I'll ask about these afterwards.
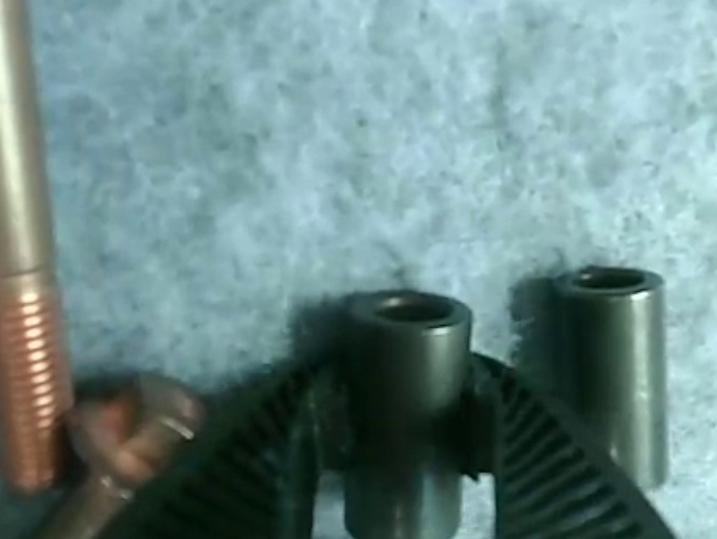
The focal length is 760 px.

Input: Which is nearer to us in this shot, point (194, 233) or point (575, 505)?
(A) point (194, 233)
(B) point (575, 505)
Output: B
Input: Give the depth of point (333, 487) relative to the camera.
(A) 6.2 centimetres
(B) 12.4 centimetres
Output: B
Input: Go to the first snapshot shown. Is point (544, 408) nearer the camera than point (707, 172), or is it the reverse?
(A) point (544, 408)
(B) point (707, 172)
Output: A
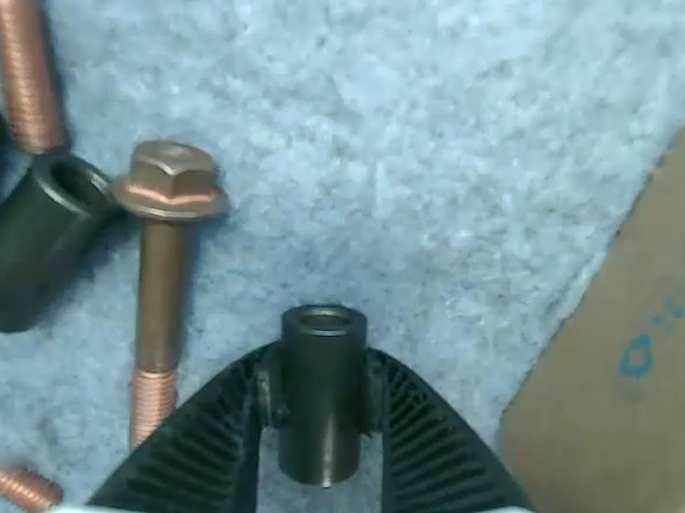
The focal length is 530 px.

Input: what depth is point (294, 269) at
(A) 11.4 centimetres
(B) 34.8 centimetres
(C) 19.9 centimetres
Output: A
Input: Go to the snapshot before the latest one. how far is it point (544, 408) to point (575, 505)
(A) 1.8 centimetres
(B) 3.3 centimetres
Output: A
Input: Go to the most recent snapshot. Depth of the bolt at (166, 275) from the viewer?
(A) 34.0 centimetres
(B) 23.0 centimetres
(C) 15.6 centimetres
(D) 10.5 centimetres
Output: D
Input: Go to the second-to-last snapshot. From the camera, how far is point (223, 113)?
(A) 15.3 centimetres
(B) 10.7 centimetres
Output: B
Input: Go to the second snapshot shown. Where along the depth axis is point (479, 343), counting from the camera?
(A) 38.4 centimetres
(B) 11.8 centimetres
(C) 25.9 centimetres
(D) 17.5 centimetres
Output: B
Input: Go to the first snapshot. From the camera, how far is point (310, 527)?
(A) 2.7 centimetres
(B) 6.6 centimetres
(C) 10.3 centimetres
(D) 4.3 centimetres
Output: C
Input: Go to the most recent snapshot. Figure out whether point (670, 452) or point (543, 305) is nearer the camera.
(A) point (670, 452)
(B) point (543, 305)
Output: A
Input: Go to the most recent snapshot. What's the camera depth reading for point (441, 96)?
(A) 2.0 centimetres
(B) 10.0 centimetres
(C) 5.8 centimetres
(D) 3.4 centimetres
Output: B
